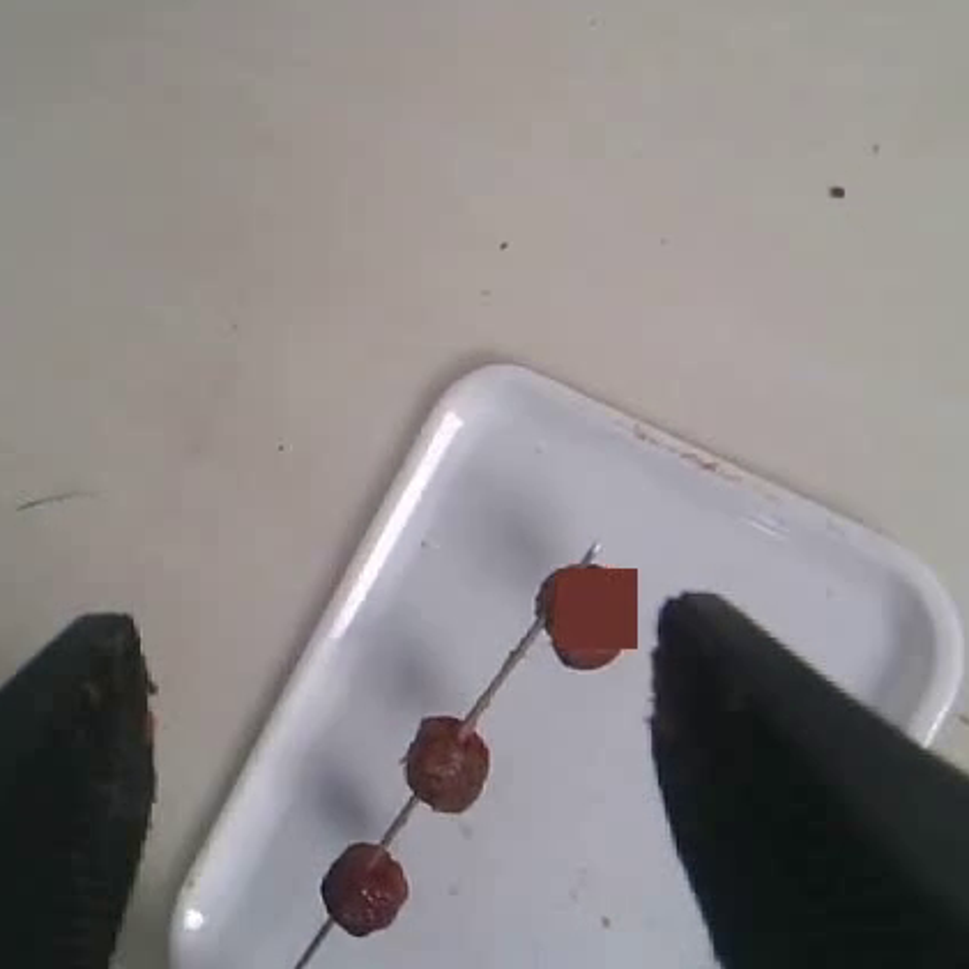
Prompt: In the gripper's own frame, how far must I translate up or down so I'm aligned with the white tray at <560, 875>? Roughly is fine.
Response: 0.19 m down.

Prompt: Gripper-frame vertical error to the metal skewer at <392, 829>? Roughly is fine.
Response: 0.20 m down.

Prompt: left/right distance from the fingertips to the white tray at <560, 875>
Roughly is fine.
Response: 0.05 m to the right.

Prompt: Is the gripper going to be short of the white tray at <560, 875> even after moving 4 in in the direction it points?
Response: Yes.

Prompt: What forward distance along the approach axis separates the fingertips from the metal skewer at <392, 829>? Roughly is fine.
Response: Roughly 0.20 m.

